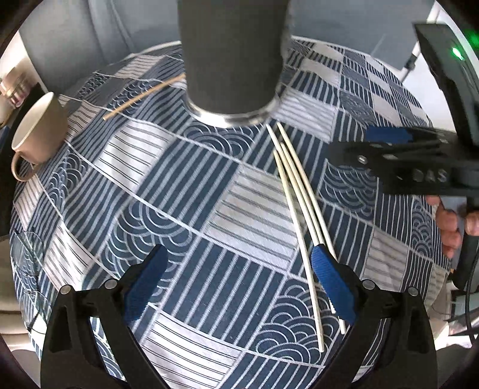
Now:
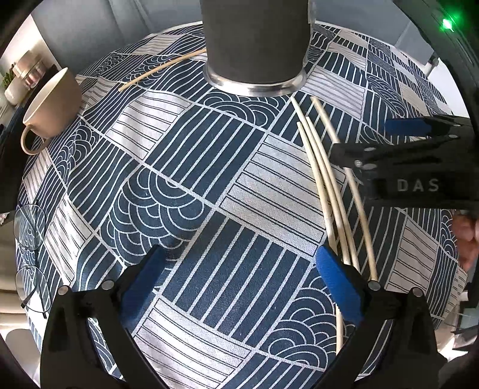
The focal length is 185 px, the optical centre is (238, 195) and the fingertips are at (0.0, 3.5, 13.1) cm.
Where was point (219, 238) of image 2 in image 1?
[206, 261]
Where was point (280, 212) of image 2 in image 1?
[256, 235]
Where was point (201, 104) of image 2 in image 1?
[183, 137]
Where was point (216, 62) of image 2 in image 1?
[195, 92]
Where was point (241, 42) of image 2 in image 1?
[218, 73]
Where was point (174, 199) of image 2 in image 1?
[164, 228]
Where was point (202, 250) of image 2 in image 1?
[192, 271]
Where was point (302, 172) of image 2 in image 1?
[275, 199]
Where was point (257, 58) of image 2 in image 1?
[233, 89]
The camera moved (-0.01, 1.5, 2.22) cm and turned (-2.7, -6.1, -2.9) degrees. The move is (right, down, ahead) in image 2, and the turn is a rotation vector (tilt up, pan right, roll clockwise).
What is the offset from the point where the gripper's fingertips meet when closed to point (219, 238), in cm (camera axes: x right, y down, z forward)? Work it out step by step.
Match in image 1: (206, 261)
Lens distortion: too large to triangulate
Estimated depth ≈ 11.8 cm
Right of the camera ≈ -1.3 cm
Down from the camera ≈ 2.9 cm
From the fingertips = (right, down, depth) − fingertips = (-1.3, 2.9, 11.8) − (0.0, 3.5, 13.1) = (-1.3, -0.6, -1.3) cm
Between the fingers? yes
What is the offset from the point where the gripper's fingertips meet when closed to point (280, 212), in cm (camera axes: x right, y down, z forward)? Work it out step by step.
Match in image 1: (256, 235)
Lens distortion: small
With the camera's turn undone = (256, 235) rotated by (2.7, 6.1, 2.9) degrees = (274, 228)
Shift in y = 228 − 212 = 16 px
Pixels from centre = 228 − 195 = 33 px
Depth = (focal length × move down − pixels from centre × move ahead) ÷ shift = (185 × 1.5 − 33 × 2.22) ÷ 16 = (277.5 − 73.26) ÷ 16 = 204.24 ÷ 16 = 12.8 cm
Right of the camera = (x − centre x) × depth ÷ focal length = (280 − 238) × 12.8 ÷ 185 = 2.9 cm
Down from the camera = (y − centre y) × depth ÷ focal length = (212 − 195) × 12.8 ÷ 185 = 1.2 cm
From the fingertips = (right, down, depth) − fingertips = (2.9, 1.2, 12.8) − (0.0, 3.5, 13.1) = (2.9, -2.3, -0.3) cm
Between the fingers? no
